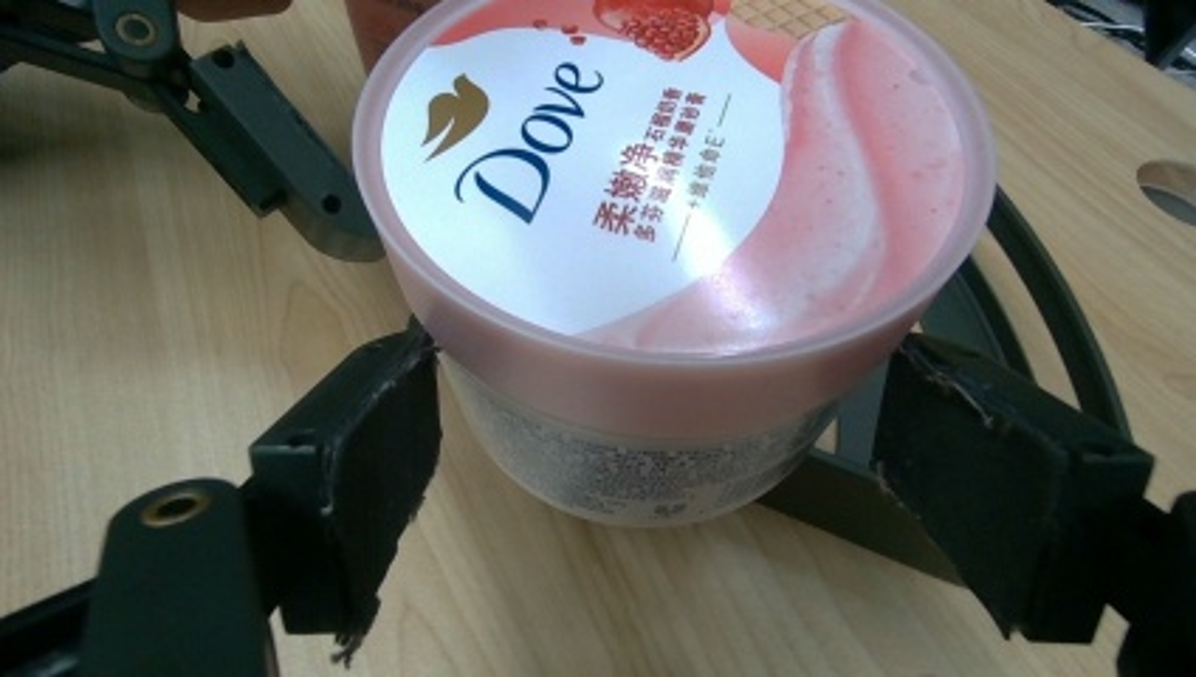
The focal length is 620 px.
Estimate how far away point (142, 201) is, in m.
0.248
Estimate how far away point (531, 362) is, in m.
0.067
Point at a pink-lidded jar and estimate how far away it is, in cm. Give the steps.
Position in the image: (678, 190)
Opposite edges: (390, 262), (960, 262)
Size in the image = 960 - 390 = 570 px
True size ~ 6.6 cm
Distance from the camera = focal length * true size / size in the image = 620 * 6.6 / 570 = 7.2 cm
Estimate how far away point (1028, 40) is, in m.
0.364
